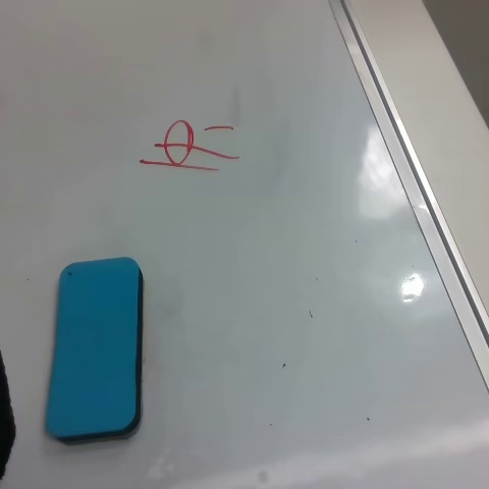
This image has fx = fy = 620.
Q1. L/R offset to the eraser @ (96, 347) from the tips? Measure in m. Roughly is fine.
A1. left by 0.09 metres

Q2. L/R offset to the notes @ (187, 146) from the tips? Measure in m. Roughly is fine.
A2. left by 0.04 metres

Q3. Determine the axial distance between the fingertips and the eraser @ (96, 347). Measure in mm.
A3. 224 millimetres

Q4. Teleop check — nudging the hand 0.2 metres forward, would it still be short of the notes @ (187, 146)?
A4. yes

